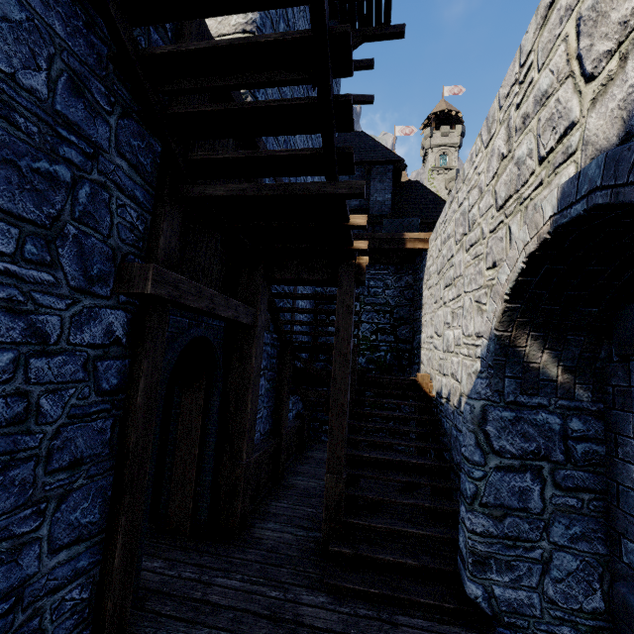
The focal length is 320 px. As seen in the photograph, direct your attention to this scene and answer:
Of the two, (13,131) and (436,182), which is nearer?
(13,131)

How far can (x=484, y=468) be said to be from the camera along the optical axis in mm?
3383

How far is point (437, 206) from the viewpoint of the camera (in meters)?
14.8

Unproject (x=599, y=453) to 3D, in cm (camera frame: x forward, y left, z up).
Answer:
(321, -287, -138)

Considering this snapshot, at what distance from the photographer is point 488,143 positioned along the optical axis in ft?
13.5

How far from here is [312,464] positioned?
773 centimetres

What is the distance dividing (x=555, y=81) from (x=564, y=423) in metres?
3.18

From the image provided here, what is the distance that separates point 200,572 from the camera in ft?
12.1

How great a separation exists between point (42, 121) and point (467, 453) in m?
4.66

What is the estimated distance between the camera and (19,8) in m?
1.84

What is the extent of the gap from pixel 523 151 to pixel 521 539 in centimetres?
389

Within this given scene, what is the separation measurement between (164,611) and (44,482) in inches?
81.6

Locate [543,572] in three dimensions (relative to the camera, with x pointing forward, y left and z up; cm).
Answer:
(316, -226, -254)

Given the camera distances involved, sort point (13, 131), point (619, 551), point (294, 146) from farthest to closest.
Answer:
point (294, 146)
point (619, 551)
point (13, 131)

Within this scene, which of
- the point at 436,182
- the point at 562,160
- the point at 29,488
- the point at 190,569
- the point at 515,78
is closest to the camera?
the point at 29,488

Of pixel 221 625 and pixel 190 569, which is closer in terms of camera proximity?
pixel 221 625

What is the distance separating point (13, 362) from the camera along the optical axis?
1.89m

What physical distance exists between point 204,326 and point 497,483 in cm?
389

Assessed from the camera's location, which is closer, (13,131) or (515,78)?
(13,131)

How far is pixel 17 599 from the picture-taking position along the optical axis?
1.98m

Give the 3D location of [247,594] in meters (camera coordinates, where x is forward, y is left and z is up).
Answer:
(3.40, 0.75, -2.98)

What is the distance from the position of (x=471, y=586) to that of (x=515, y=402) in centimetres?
197

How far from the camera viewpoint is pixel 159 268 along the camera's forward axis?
263 centimetres
